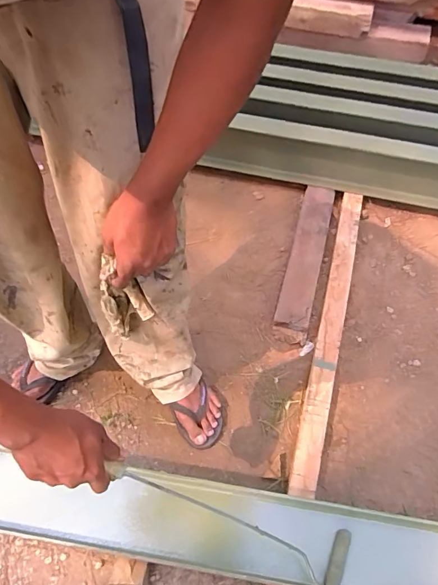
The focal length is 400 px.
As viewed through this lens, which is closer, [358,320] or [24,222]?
[24,222]

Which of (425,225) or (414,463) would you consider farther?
(425,225)

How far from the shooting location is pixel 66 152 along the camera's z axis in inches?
21.04

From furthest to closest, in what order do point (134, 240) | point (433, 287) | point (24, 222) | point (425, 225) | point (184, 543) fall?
1. point (425, 225)
2. point (433, 287)
3. point (184, 543)
4. point (24, 222)
5. point (134, 240)

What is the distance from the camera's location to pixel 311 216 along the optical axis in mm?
1279

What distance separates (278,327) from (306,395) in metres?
0.20

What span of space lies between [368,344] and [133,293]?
64.3 centimetres

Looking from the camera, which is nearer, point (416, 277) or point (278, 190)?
point (416, 277)

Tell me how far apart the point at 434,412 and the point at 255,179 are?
35.99 inches

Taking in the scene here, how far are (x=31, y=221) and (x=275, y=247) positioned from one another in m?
0.77

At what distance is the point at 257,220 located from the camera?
131.4 centimetres

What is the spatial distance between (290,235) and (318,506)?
32.66 inches

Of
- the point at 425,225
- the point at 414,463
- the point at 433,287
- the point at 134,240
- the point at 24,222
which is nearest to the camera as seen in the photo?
the point at 134,240

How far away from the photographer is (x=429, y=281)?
114.6 cm

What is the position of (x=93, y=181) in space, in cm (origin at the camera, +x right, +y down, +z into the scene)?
(-15.6, -13.7, 54.9)

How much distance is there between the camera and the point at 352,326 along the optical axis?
1048 mm

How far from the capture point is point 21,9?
437 millimetres

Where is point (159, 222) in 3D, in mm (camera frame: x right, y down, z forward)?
(-77, -89, 562)

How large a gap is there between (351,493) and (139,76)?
824 millimetres

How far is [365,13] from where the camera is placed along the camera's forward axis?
1.55 m

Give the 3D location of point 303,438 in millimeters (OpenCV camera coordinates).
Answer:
(188, 327, 842)

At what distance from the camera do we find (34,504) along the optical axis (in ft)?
2.42

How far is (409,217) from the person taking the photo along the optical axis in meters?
1.30
